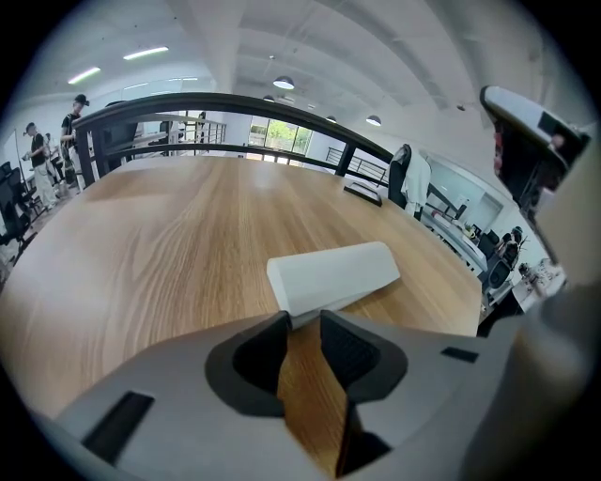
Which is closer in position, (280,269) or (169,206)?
(280,269)

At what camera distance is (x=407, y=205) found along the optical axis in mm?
744

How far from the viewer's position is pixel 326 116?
472.5 cm

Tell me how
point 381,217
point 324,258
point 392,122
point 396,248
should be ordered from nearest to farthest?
point 324,258
point 396,248
point 381,217
point 392,122

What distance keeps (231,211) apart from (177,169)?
0.307 meters

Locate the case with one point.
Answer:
(334, 272)

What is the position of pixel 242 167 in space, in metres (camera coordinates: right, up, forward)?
(-0.186, 0.241, 0.415)

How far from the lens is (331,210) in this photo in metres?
0.310

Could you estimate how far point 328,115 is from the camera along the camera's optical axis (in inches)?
185.30

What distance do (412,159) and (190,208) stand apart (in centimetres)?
110.3

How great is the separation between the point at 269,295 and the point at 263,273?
26 mm

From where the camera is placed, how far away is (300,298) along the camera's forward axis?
0.372ft

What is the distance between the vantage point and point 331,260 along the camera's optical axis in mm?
145

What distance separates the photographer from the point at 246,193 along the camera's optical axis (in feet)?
0.896

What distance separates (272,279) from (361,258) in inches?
4.07

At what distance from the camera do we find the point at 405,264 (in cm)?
22.3

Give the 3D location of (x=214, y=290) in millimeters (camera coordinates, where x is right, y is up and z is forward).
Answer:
(-77, -45, 114)

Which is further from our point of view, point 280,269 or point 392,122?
point 392,122
